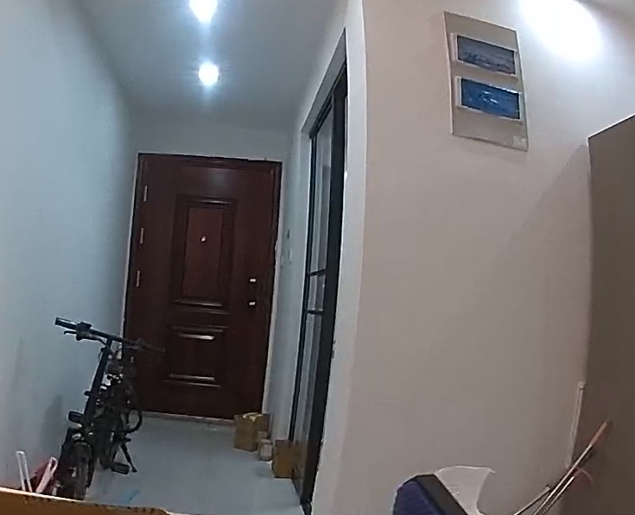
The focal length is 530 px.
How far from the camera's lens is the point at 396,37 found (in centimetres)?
182.1

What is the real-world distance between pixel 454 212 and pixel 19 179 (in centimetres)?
160.0

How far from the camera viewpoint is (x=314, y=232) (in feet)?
10.712

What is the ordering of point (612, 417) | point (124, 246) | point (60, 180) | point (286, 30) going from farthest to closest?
point (124, 246)
point (286, 30)
point (60, 180)
point (612, 417)

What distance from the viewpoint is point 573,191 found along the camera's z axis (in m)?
1.895

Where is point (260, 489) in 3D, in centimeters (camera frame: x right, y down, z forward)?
(-27.0, 126.9, 272.0)

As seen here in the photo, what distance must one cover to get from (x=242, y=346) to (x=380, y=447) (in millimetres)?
2711

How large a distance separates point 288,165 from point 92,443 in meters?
2.798

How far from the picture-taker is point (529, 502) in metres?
1.747

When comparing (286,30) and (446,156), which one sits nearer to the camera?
(446,156)

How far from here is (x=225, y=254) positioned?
169.13 inches

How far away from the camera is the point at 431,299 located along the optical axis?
1744 millimetres

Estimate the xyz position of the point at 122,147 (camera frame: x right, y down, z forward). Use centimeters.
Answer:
(-138.8, -83.8, 365.7)

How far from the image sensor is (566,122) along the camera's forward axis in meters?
1.921

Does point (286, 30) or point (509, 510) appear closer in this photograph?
point (509, 510)

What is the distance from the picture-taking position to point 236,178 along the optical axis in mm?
4372

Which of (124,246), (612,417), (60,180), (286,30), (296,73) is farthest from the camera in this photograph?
(124,246)

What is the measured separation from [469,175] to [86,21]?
2088 millimetres

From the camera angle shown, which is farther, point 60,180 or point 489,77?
point 60,180

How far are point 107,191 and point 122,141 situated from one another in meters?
0.526

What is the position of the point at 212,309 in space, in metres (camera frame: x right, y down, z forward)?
(-0.851, 0.419, 4.231)

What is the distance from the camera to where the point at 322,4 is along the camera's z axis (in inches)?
92.24

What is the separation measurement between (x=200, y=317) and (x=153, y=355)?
19.65 inches
